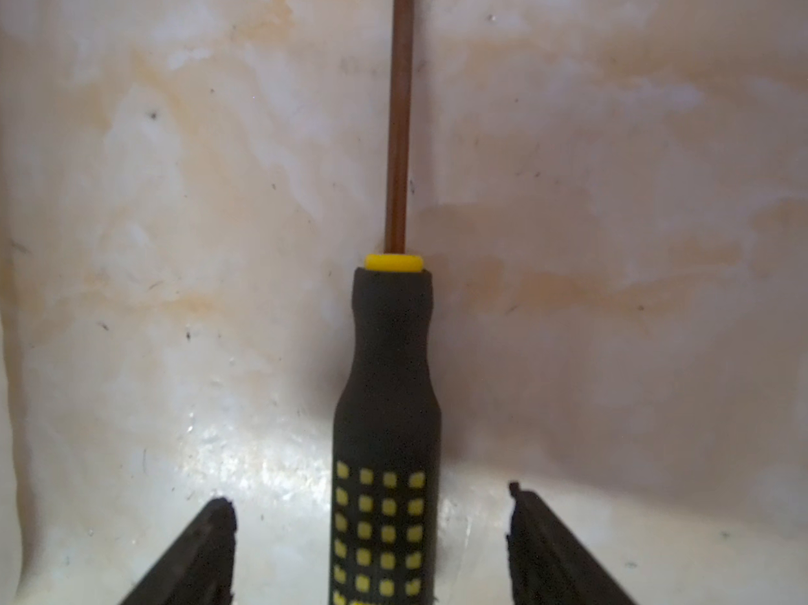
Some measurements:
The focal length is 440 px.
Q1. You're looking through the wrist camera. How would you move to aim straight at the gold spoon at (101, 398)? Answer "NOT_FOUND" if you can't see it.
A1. NOT_FOUND

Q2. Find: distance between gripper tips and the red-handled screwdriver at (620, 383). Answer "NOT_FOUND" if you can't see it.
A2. NOT_FOUND

Q3. Where in the image do you see the screwdriver, and how far from the camera (in inches)? Answer "NOT_FOUND" if you can't see it.
A3. (385, 443), 3.7in

